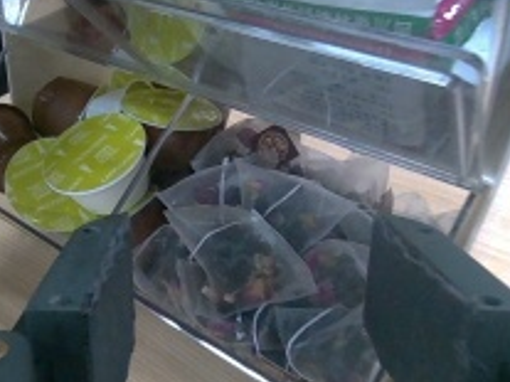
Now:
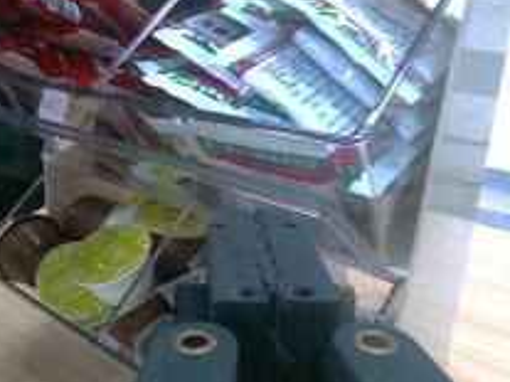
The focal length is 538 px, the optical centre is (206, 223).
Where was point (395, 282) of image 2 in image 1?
[474, 190]
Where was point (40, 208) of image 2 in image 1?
[3, 95]
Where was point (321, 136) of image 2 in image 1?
out of view
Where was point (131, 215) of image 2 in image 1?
[117, 103]
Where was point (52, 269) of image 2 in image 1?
[24, 172]
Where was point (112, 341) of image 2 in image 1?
hidden
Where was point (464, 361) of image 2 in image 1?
[499, 266]
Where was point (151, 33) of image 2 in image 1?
out of view
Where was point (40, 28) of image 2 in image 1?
out of view
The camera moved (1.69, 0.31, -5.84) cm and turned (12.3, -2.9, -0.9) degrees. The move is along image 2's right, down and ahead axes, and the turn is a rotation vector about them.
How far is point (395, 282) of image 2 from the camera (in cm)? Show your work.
In image 1: (474, 190)
Lens distortion: small
Corrected for the turn = (474, 190) rotated by (-12.3, 2.9, 0.9) degrees = (512, 312)
Disparity in x = 512 - 395 = 117 px
Pixels from centre = 512 - 206 = 306 px
Depth = (focal length * move right - pixels from centre * move ahead) / disparity = (538 * 1.69 - 306 * (-5.84)) / 117 = (909.22 - (-1787.04)) / 117 = 2696.26 / 117 = 23.0 cm
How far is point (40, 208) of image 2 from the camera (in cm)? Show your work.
In image 1: (3, 95)
Lens distortion: small
Corrected for the turn = (3, 95) rotated by (-12.3, 2.9, 0.9) degrees = (40, 211)
Disparity in y = 211 - 208 = 3 px, too small to triangulate
Depth by eye ≈ 38.8 cm
